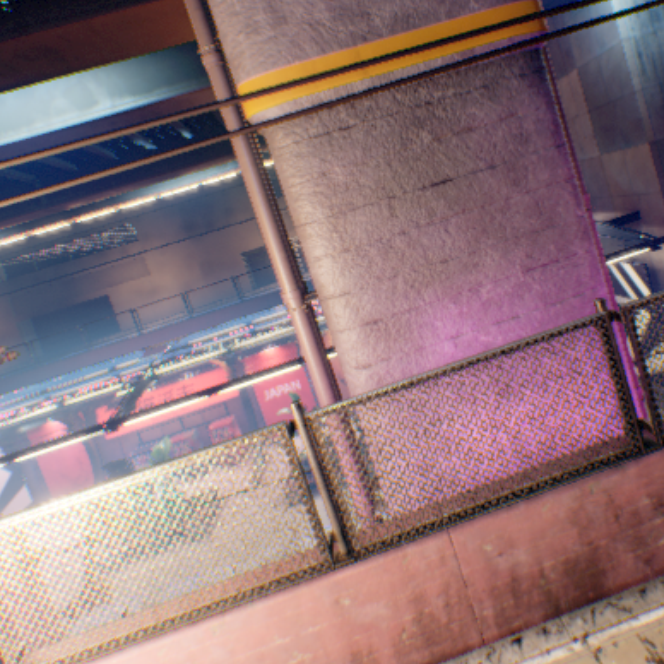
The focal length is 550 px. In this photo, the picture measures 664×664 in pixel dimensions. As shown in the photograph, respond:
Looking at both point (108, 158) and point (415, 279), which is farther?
point (108, 158)

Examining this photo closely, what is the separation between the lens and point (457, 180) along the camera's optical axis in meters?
5.38

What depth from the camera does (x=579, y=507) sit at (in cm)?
430

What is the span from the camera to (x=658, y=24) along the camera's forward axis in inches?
530

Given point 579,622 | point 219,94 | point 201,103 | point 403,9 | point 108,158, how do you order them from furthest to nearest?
point 108,158, point 201,103, point 219,94, point 403,9, point 579,622

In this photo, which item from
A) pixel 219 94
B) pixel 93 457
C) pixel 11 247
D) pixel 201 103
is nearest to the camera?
pixel 219 94

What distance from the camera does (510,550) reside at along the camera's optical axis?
4376mm

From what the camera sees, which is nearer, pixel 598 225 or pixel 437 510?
pixel 437 510

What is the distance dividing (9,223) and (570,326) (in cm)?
2868

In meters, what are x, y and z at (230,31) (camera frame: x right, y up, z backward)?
(-0.98, 2.95, -5.17)

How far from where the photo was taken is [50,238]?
156ft

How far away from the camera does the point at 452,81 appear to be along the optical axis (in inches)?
204

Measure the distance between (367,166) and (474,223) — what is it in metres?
1.26

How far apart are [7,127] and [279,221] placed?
11.8 m

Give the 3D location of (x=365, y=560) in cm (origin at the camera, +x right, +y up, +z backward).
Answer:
(29, -169, -445)

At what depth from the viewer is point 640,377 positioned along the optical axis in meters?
4.04

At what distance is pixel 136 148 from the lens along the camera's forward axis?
82.9ft

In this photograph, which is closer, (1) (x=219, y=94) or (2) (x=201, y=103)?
(1) (x=219, y=94)

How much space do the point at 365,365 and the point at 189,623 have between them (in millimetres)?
2583

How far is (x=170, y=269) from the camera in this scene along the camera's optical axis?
47.9 m

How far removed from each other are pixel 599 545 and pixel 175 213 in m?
46.6

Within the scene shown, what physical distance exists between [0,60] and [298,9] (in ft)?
23.7

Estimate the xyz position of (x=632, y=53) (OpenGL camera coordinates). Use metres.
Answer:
(8.52, 7.89, -13.65)
